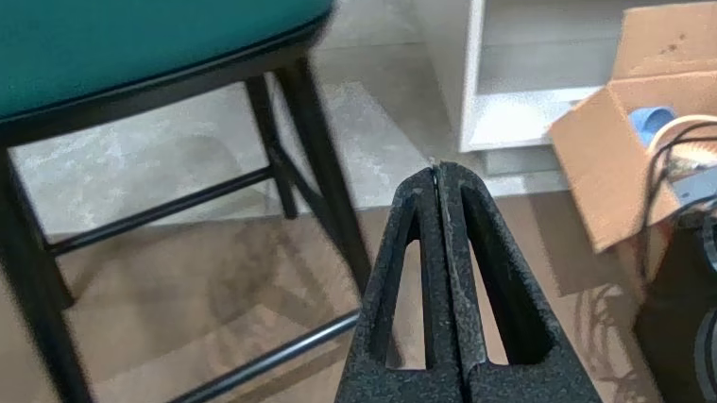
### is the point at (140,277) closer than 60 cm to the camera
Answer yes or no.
No

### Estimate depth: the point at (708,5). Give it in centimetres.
88.0 cm

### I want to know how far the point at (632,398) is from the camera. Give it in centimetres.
80.4 cm

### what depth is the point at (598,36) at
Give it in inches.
50.3 in

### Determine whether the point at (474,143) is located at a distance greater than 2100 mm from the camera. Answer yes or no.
No

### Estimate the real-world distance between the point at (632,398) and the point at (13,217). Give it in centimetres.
76.8 cm

